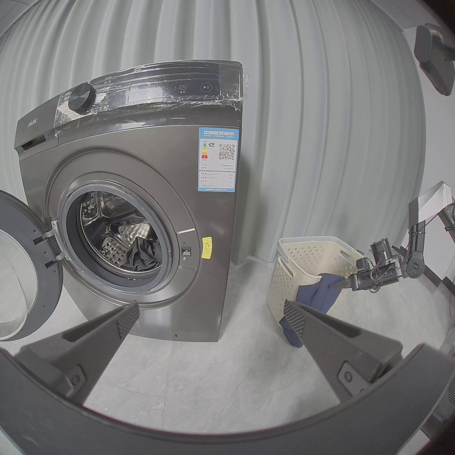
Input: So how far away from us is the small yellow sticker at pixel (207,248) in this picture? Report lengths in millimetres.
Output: Close to 323 mm.
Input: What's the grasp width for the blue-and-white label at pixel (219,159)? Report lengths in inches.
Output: It measures about 2.6 in.
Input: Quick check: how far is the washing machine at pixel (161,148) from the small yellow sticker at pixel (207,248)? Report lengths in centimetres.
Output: My estimate is 21.1 cm.
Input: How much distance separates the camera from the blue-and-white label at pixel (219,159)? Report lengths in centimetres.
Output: Somewhere near 24.6 cm.
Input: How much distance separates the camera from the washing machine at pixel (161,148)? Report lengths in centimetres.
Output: 23.7 cm from the camera.
